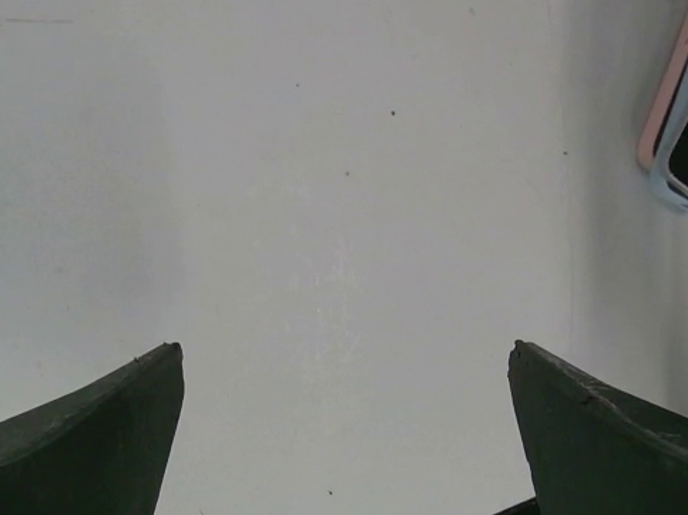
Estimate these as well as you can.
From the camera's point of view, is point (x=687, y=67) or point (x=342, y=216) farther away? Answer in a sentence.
Comparing point (x=342, y=216) with point (x=687, y=67), the object at greater depth is point (x=687, y=67).
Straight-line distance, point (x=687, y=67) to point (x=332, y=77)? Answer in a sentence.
The distance from point (x=687, y=67) to point (x=332, y=77) is 0.258 meters.
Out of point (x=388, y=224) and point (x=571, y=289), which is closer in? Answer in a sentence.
Point (x=388, y=224) and point (x=571, y=289) differ in depth, and the closer of them is point (x=388, y=224).
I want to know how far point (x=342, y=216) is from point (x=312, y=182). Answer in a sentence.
The direct distance between point (x=342, y=216) and point (x=312, y=182) works out to 0.024 meters.
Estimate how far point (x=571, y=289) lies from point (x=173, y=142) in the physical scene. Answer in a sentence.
The 3D distance between point (x=173, y=142) and point (x=571, y=289) comes to 0.269 meters.
